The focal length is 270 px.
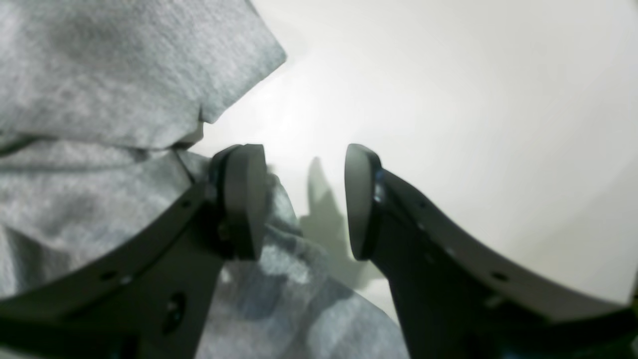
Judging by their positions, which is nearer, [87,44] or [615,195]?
[87,44]

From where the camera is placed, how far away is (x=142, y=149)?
0.144 m

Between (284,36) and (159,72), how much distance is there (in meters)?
0.072

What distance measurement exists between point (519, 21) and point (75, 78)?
0.272 m

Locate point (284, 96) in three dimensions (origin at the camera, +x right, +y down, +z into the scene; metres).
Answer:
(-0.021, -0.050, 0.165)

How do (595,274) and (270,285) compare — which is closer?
(270,285)

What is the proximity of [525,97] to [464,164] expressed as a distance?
0.069 m

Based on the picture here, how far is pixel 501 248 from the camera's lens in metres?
0.217

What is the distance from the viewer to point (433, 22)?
17.7 centimetres

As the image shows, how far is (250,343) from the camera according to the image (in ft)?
0.582

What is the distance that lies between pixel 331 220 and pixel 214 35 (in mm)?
130

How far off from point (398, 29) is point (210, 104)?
0.126 m

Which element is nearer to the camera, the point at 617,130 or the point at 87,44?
the point at 87,44

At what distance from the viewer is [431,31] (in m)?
0.178

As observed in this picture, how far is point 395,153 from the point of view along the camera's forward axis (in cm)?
18.7

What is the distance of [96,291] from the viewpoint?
0.048 metres

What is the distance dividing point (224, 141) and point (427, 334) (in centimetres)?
14.0

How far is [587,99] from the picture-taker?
217mm

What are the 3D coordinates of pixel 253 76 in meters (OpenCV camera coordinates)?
(-0.038, -0.060, 0.158)

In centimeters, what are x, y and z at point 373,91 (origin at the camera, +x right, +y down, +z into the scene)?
(3.5, -5.7, 17.6)

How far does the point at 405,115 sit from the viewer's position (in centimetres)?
18.4
